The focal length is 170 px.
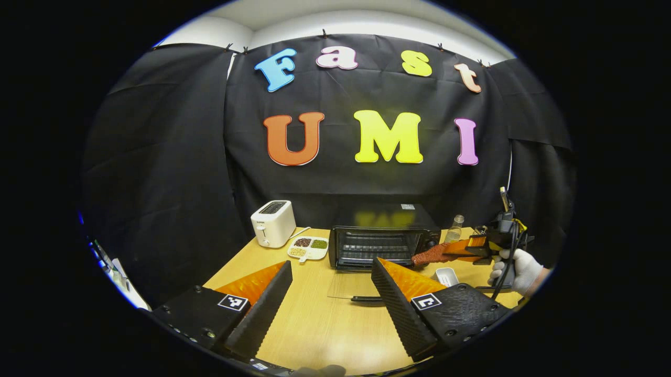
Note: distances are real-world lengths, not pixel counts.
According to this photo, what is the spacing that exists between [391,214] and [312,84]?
782mm

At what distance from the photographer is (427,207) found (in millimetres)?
765

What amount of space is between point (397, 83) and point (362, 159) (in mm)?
513

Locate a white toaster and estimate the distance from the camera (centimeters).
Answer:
(272, 222), 56.9 centimeters

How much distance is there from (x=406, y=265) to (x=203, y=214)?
88.5 cm

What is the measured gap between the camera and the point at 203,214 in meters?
0.621

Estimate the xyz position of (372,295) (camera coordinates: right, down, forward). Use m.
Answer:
(0.109, 0.331, 0.382)

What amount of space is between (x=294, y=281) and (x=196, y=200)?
0.598 metres

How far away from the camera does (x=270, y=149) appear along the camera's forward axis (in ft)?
2.509

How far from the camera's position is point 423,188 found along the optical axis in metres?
0.743

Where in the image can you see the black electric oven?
[385, 237]

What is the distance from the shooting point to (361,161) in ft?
2.505

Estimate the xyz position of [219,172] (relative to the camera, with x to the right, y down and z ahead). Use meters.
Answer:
(-0.574, -0.119, 0.699)

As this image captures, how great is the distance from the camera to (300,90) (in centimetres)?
69.4

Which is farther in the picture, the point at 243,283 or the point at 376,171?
the point at 376,171

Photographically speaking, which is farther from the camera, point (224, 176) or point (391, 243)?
point (224, 176)

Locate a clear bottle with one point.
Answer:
(454, 228)

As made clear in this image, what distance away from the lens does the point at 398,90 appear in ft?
2.120

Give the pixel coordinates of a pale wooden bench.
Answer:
[314, 324]

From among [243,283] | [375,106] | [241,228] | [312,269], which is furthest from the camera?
[241,228]

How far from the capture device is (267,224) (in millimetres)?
565

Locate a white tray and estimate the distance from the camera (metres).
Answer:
[446,275], 0.383 metres
